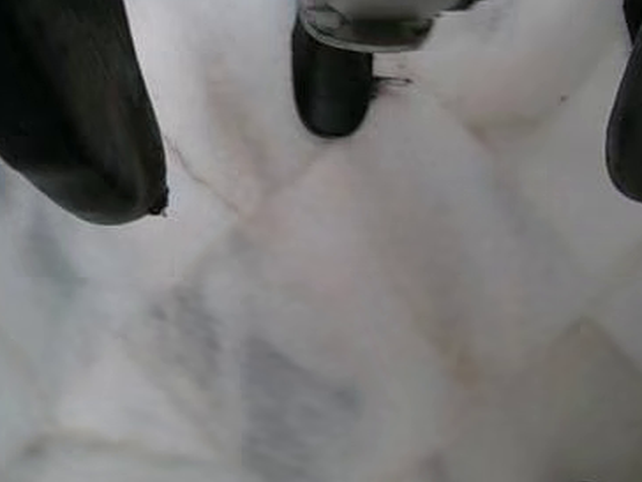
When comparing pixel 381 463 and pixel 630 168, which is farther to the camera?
pixel 381 463

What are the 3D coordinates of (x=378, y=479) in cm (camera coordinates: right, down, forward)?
(5.2, 21.8, 64.1)

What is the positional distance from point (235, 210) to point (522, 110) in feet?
0.889

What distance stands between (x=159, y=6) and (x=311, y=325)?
0.307m

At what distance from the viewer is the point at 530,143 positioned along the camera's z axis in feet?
2.074

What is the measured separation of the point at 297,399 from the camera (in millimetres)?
637

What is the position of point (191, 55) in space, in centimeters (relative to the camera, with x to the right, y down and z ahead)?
(-11.2, -16.0, 62.2)

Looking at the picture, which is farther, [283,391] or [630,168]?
[283,391]

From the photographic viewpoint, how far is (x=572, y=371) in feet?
2.110

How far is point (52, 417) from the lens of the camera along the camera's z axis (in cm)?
63.3

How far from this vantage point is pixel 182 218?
62.9 cm

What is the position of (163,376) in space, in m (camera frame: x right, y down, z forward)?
(-0.141, 0.121, 0.633)

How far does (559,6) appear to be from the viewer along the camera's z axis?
24.66 inches

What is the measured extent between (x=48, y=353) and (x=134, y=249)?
0.120m

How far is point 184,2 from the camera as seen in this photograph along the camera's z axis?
61.9 centimetres

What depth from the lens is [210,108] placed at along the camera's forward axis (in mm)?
624

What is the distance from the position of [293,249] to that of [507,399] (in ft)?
0.784

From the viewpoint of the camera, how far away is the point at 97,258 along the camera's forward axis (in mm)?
629

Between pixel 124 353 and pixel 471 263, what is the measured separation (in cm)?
32.0

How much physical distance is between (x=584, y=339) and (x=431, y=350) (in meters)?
0.143

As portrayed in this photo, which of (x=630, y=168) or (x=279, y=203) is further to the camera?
(x=279, y=203)
